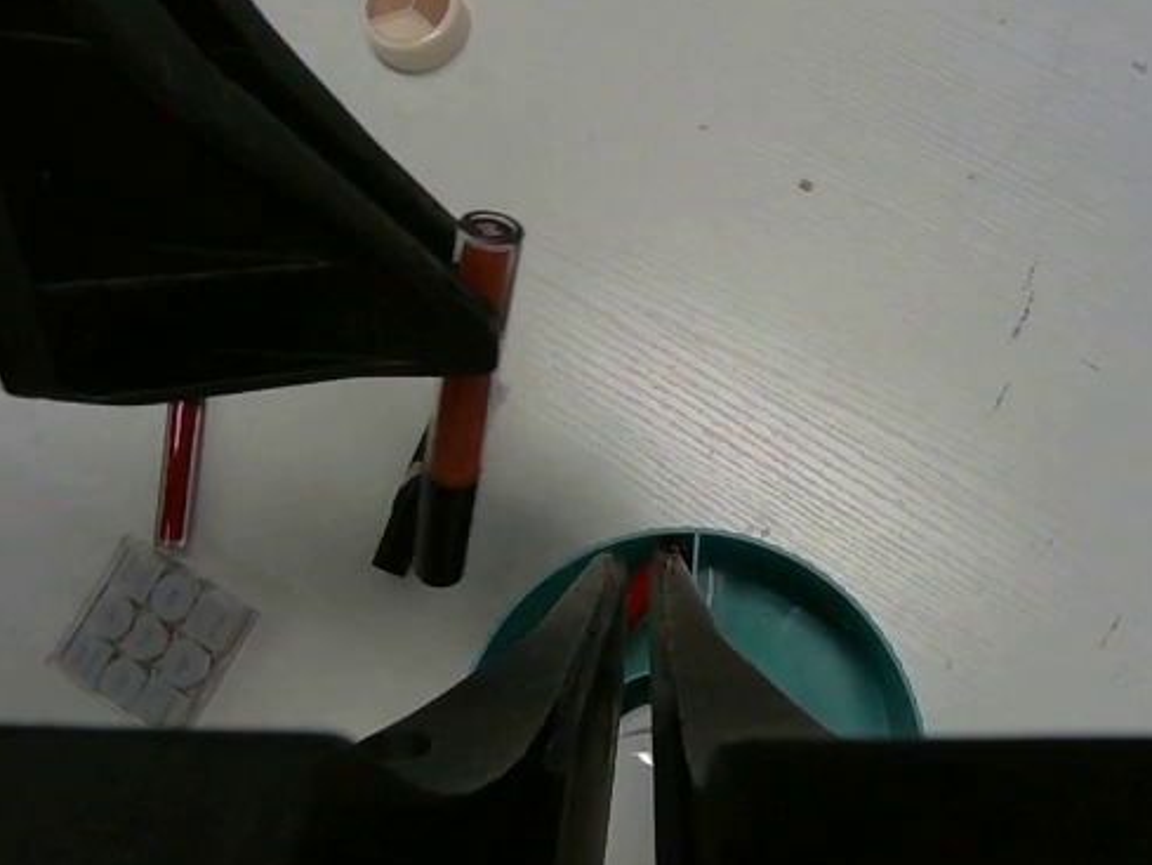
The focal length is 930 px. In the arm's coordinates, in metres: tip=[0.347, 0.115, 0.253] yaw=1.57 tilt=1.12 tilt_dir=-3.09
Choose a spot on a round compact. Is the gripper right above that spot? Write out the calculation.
Round compact: at (420, 17)
Where the gripper would land: (719, 647)
Gap right in the image ≈ -0.141 m
Gap up in the image ≈ 0.292 m
Image right, in the arm's axes = (cos(yaw), sin(yaw)) = (cos(1.57), sin(1.57)) = (0.001, 1.000)
Image up, in the arm's axes = (-sin(yaw), cos(yaw)) = (-1.000, 0.001)
Move = gap right × image right + gap up × image up = -0.141 × (0.001, 1.000) + 0.292 × (-1.000, 0.001) = (-0.292, -0.141) m
Goal = tip + move = (0.347, 0.115) + (-0.292, -0.141) = (0.055, -0.026) m
Distance to move = √((-0.292)² + (-0.141)²) = 0.324 m
Lined up (within 0.02 m)? 0.324 ≥ 0.02, so no
